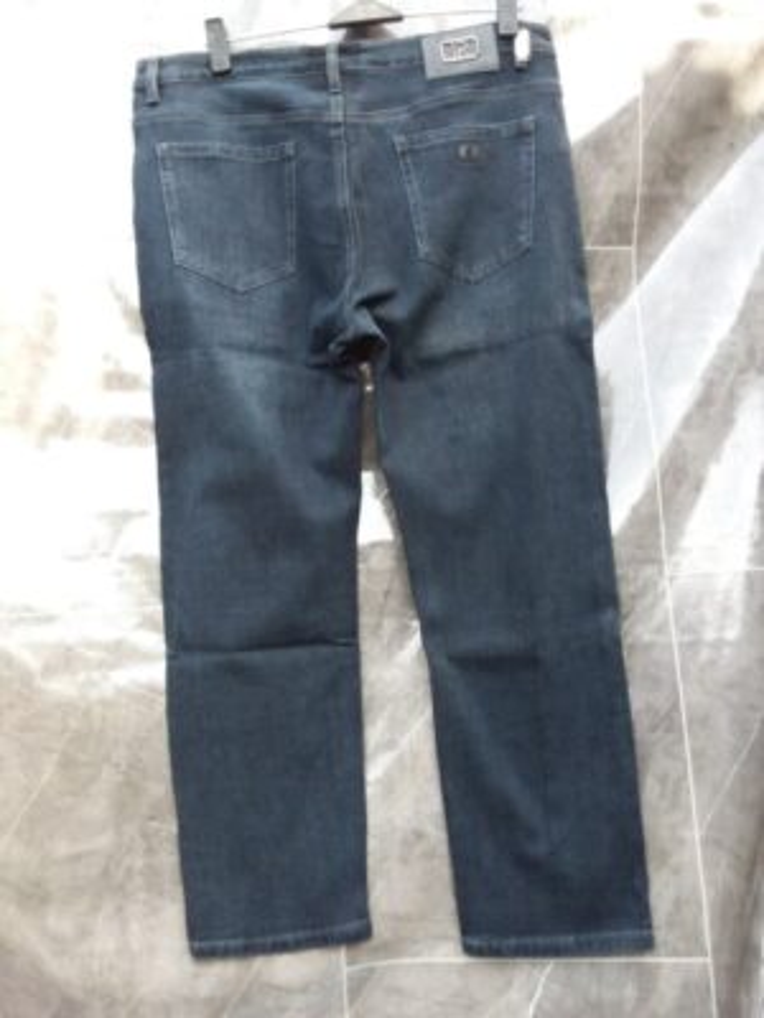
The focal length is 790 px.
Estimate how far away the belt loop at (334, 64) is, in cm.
93.0
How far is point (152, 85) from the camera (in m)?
0.934
